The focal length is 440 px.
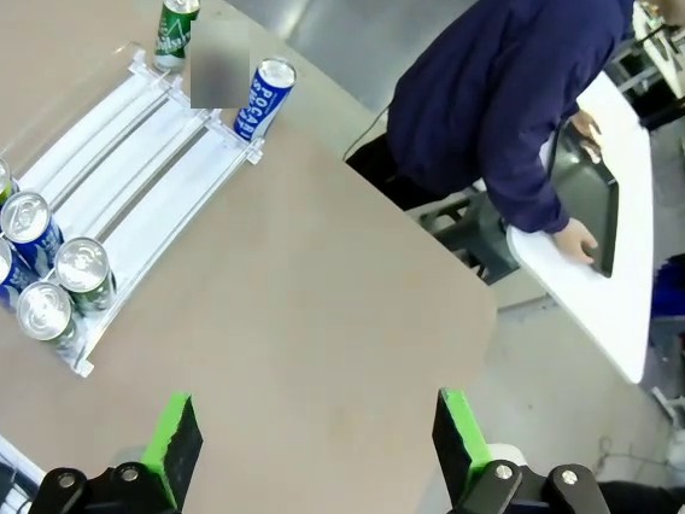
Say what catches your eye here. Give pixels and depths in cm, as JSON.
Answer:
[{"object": "rack", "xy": [145, 144], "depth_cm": 53.4}, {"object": "tray", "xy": [586, 197], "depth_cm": 102.7}]

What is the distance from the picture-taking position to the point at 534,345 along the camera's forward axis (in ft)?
6.661

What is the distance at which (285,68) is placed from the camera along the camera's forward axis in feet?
1.698

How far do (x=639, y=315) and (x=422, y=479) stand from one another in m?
0.848

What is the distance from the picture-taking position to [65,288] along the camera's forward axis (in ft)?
1.086

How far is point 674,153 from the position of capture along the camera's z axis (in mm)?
3955

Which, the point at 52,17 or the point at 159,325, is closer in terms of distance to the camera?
the point at 159,325

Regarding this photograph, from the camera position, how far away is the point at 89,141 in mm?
498

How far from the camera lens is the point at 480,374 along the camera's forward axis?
1.822 m

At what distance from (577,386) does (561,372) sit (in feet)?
0.563

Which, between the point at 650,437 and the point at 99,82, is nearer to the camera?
the point at 99,82

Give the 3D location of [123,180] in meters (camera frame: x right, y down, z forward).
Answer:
(-0.280, -0.099, 0.508)

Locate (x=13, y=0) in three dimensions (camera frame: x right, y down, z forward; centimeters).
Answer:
(-54.9, -43.8, 49.1)

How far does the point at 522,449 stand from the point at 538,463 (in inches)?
6.05

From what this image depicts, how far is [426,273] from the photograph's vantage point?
2.237ft

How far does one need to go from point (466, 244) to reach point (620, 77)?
276.1 centimetres

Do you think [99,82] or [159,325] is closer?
[159,325]

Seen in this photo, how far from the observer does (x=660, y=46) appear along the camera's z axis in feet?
7.223
